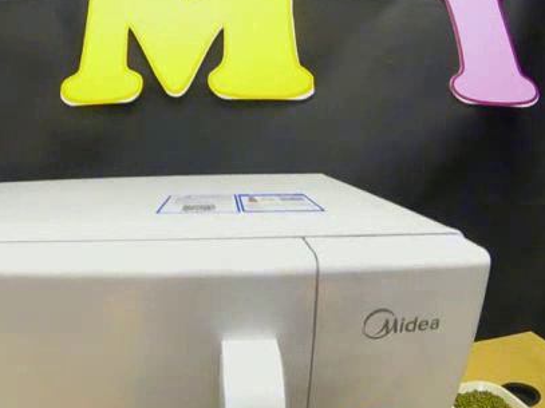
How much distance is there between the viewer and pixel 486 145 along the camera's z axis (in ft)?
2.052

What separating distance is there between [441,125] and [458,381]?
1.806 feet

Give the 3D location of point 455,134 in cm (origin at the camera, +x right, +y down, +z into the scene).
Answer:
(28.9, -12.9, 62.5)

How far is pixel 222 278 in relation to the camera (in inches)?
5.21

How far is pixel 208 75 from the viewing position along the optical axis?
588 mm

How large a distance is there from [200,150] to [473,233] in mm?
446

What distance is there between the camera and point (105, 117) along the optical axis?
1.837 feet

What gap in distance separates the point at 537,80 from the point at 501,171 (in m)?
0.204

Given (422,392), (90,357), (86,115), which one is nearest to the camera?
(90,357)

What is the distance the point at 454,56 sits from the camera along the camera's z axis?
0.614 metres

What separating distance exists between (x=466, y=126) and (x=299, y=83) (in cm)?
27.4

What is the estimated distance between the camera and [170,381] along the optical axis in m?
0.138

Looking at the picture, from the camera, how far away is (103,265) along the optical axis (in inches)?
5.06

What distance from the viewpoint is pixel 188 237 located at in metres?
0.144

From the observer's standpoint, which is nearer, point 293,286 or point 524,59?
point 293,286

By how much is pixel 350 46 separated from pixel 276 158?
23.1 centimetres

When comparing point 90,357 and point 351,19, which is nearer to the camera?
point 90,357

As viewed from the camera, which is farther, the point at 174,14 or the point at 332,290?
the point at 174,14

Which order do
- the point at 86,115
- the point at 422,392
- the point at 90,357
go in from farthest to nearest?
the point at 86,115
the point at 422,392
the point at 90,357

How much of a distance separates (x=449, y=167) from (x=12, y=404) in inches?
25.40

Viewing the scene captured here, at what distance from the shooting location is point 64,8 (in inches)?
20.75

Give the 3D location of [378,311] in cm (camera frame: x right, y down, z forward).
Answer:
(3.7, 4.2, 14.1)

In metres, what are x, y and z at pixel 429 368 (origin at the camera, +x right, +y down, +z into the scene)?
(0.063, 0.072, 0.150)
